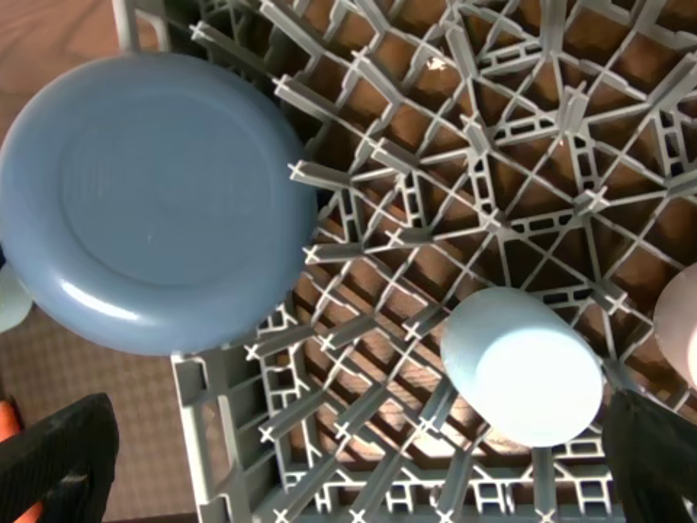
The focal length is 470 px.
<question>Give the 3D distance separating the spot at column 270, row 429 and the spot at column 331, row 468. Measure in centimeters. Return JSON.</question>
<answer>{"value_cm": 8.8}</answer>
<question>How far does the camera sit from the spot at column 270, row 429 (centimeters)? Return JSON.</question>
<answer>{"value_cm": 30.2}</answer>
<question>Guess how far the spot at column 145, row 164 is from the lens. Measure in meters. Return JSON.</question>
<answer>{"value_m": 0.280}</answer>
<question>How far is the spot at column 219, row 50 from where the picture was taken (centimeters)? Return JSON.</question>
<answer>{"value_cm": 33.4}</answer>
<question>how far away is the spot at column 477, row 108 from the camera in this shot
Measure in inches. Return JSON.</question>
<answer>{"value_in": 12.6}</answer>
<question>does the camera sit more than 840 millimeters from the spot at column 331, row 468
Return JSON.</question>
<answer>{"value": false}</answer>
